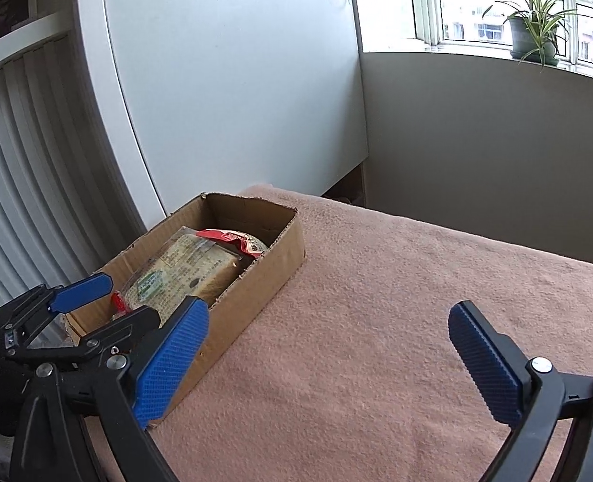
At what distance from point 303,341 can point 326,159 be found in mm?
507

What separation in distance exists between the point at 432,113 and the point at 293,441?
2.358ft

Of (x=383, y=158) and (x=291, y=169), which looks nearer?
(x=291, y=169)

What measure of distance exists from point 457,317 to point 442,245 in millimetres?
235

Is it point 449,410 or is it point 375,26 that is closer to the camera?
point 449,410

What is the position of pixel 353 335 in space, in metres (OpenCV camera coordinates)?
(0.047, 0.081, 0.239)

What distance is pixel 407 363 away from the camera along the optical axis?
206 millimetres

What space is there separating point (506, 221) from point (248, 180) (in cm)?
65.7

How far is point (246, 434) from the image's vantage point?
7.15 inches

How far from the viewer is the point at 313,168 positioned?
0.64m

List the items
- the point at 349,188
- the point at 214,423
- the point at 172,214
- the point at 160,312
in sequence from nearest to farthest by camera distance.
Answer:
the point at 214,423
the point at 160,312
the point at 172,214
the point at 349,188

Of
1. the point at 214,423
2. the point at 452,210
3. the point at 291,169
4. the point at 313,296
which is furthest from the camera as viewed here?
the point at 452,210

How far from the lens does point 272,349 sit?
0.791ft

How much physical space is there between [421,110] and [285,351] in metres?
0.65

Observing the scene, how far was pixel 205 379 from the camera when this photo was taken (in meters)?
0.22

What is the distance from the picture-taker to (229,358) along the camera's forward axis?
0.24m

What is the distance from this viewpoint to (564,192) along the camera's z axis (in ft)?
1.59

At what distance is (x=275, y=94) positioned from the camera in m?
0.49

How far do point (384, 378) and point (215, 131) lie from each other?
0.40 m

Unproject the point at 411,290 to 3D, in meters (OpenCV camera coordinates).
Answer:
(0.109, 0.048, 0.264)

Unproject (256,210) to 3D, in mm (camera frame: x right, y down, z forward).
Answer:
(-47, -35, 345)

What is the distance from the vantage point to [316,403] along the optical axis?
19.5 cm

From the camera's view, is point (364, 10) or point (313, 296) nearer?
point (313, 296)
